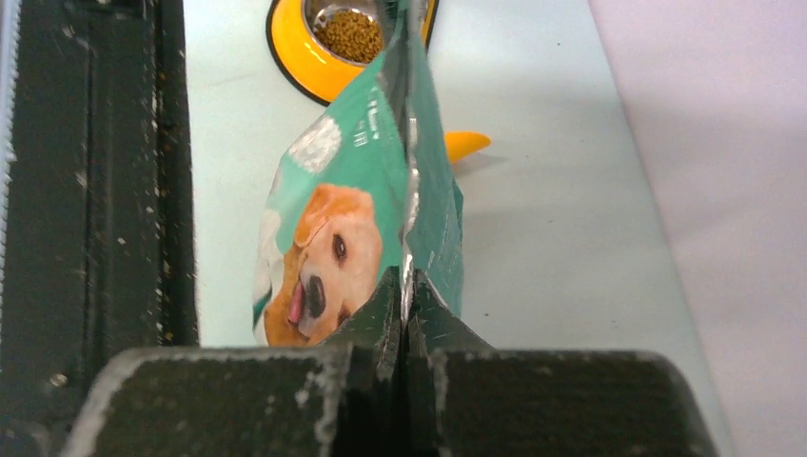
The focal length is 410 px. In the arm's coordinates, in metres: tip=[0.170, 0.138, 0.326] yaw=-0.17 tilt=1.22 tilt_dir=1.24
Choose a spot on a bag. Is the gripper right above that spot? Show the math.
Bag: pixel (343, 168)
Spot straight below the gripper: (286, 328)
Gap right in the image ≈ -0.014 m (measured in the arm's xy plane; from this camera angle, the point appears right of the landing spot)
Gap up in the image ≈ 0.062 m
Image right, in the arm's axes = (cos(yaw), sin(yaw)) = (cos(-0.17), sin(-0.17)) = (0.986, -0.169)
Image up, in the arm's axes = (-sin(yaw), cos(yaw)) = (0.169, 0.986)
Move = gap right × image right + gap up × image up = -0.014 × (0.986, -0.169) + 0.062 × (0.169, 0.986) = (-0.003, 0.063) m
Target = tip + move = (0.170, 0.138) + (-0.003, 0.063) = (0.167, 0.201) m
Length of the move = √((-0.003)² + 0.063²) = 0.063 m
Lined up (within 0.02 m)? 0.063 ≥ 0.02, so no
